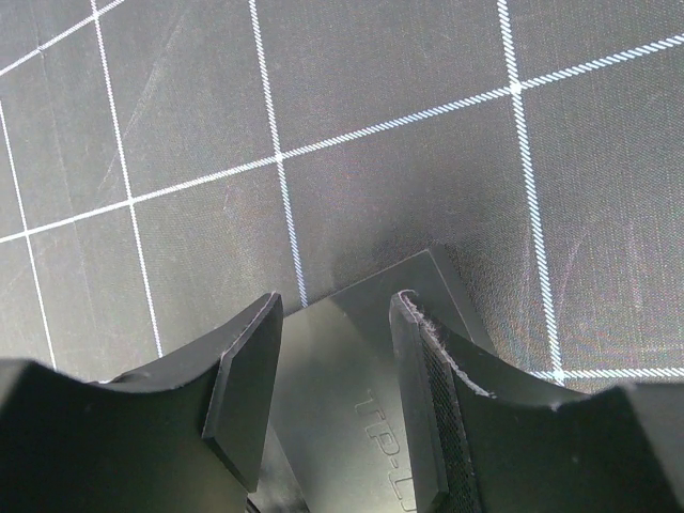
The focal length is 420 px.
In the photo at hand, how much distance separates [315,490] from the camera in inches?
6.94

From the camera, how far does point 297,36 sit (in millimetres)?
185

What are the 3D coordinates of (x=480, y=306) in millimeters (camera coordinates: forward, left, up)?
(166, -54, -20)

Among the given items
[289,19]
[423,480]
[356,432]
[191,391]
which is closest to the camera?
[191,391]

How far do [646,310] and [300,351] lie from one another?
0.414 ft

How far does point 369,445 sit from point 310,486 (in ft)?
0.119

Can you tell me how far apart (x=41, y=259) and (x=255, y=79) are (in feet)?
0.674

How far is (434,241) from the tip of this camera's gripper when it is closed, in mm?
51

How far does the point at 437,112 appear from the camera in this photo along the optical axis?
0.164m

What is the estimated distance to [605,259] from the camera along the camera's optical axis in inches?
5.74

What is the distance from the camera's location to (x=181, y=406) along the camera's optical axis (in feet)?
0.197

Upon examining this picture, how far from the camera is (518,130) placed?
0.501 feet

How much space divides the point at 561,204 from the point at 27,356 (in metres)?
0.360

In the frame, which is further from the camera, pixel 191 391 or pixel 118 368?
pixel 118 368

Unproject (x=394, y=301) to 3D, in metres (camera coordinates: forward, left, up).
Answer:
(0.144, -0.018, -0.016)

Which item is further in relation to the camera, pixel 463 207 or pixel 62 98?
pixel 62 98

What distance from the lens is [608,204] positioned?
14.4 cm

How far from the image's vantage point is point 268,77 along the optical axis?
0.634 feet

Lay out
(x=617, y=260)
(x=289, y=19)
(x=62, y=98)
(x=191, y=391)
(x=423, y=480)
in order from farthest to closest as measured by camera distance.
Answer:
1. (x=62, y=98)
2. (x=289, y=19)
3. (x=617, y=260)
4. (x=423, y=480)
5. (x=191, y=391)

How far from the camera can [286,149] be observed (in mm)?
194

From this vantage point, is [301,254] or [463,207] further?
[301,254]

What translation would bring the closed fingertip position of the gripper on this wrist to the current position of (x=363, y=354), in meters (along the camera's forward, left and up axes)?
(0.011, -0.011, -0.020)

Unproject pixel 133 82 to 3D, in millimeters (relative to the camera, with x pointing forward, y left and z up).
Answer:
(229, 116, 96)

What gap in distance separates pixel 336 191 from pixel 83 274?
0.610ft

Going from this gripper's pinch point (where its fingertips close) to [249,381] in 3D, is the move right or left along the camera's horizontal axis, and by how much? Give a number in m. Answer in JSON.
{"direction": "left", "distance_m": 0.020}

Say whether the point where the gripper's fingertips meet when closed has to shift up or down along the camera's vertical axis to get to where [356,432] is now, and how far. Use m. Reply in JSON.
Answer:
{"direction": "down", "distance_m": 0.052}

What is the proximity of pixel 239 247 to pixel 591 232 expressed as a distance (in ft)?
0.507
